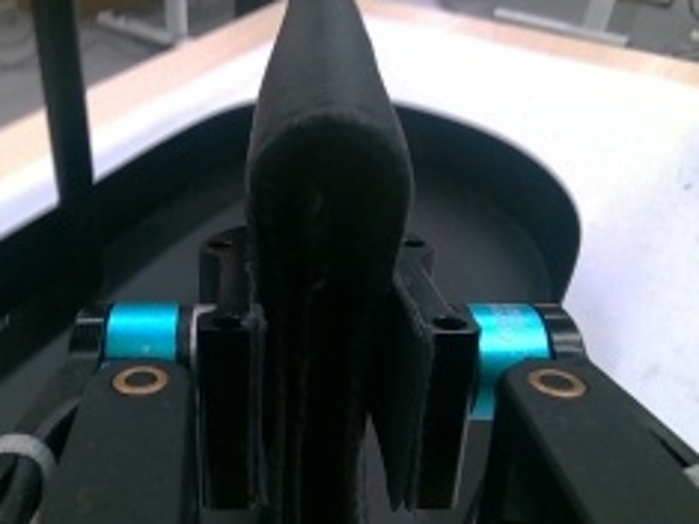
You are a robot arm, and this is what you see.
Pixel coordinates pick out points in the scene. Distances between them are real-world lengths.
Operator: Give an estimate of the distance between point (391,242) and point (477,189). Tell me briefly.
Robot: Estimated: 20.5 cm.
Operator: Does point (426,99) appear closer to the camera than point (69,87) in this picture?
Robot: No
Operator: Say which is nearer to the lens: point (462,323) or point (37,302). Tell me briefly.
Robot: Point (462,323), I think.
